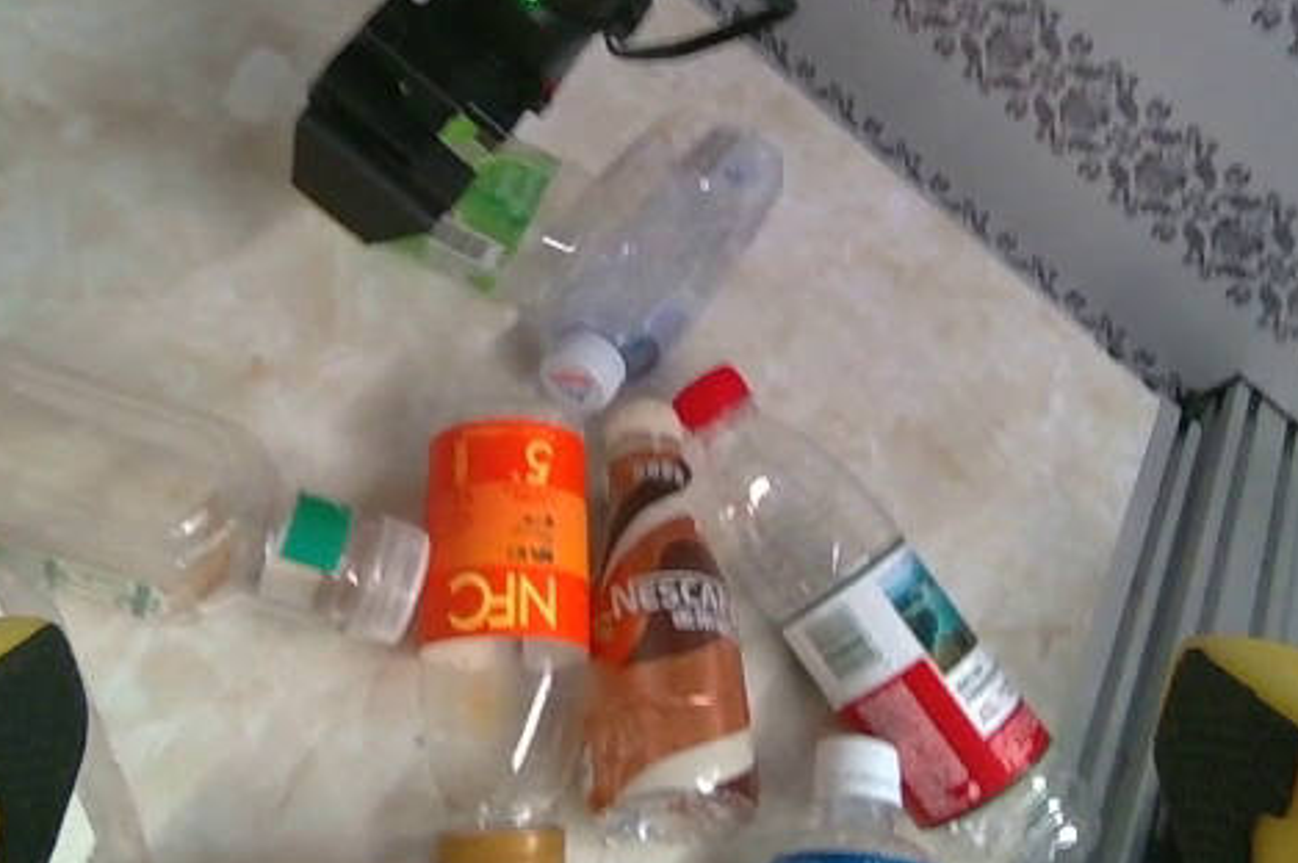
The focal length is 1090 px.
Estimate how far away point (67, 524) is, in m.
0.364
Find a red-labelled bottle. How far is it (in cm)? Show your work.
Pixel: (878, 623)
Endpoints: (815, 678), (939, 581)
Size in pixels = √((939 - 815)² + (678 - 581)²) = 157 px
True size ≈ 6.1 cm
Distance = focal length · true size / size in pixels = 1090 · 6.1 / 157 = 42.4 cm
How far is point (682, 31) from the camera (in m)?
0.659
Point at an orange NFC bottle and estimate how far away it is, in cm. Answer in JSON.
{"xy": [505, 568], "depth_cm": 35.7}
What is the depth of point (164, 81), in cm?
48.2
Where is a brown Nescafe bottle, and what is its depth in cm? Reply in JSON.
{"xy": [679, 623], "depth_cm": 37.3}
